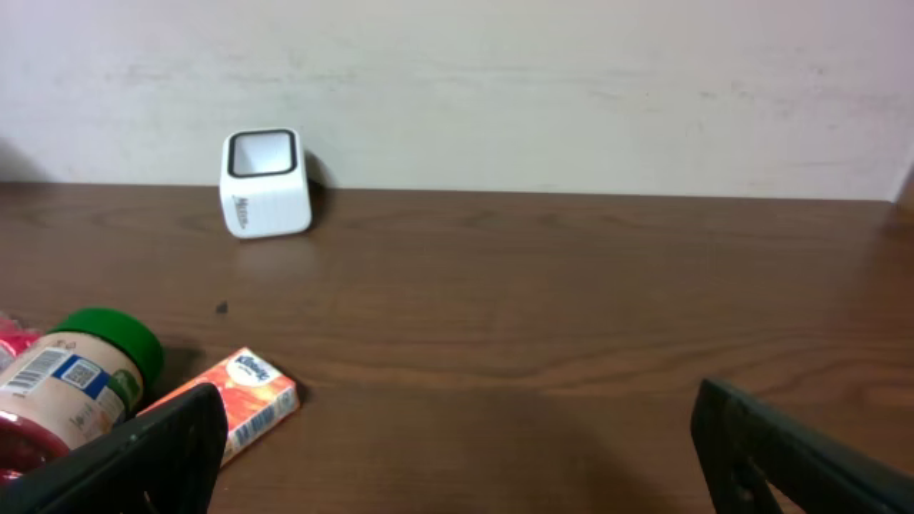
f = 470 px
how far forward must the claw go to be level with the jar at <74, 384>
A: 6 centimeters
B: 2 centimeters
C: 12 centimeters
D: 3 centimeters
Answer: C
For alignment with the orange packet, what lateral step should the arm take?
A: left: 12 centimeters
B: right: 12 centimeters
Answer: A
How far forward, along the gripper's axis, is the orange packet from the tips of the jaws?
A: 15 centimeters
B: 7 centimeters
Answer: A
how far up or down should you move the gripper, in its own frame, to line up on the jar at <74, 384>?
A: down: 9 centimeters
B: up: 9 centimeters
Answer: A
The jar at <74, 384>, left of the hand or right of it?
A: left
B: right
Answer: A
